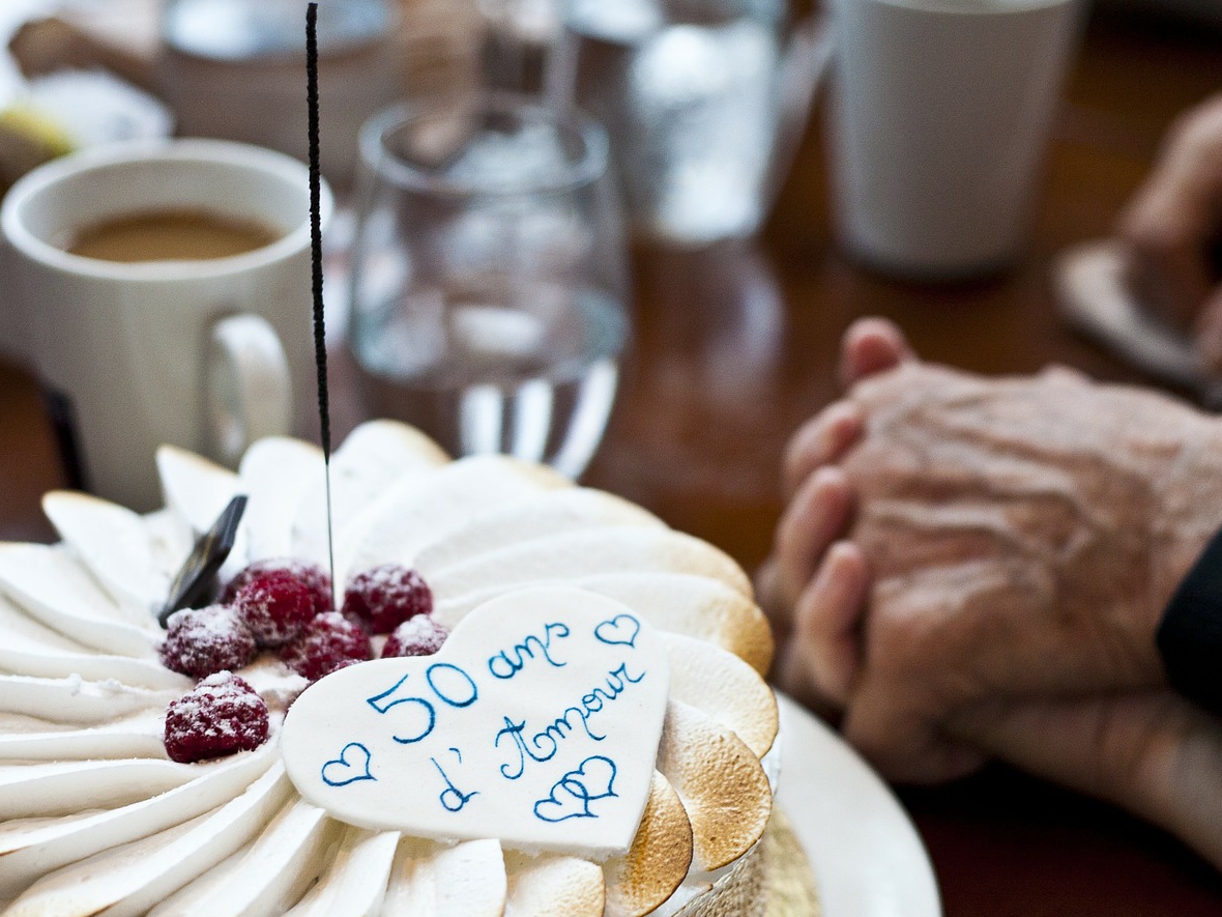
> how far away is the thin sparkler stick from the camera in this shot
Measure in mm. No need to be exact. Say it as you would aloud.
Six hundred two millimetres
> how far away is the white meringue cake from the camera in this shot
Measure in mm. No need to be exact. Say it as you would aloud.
Five hundred eighty-three millimetres
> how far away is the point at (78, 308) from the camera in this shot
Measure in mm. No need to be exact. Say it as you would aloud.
Seven hundred sixty-seven millimetres
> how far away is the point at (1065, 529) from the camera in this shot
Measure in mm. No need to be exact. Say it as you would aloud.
Seven hundred thirty millimetres
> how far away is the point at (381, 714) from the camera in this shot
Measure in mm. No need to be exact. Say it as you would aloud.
Five hundred ninety-six millimetres
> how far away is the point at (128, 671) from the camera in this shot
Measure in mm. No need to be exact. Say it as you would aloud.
Six hundred twenty-five millimetres
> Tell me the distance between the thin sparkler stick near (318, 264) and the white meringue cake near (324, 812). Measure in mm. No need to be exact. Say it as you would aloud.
One hundred twenty-four millimetres
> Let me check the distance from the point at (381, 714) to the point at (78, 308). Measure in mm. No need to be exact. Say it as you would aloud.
Two hundred twenty-eight millimetres
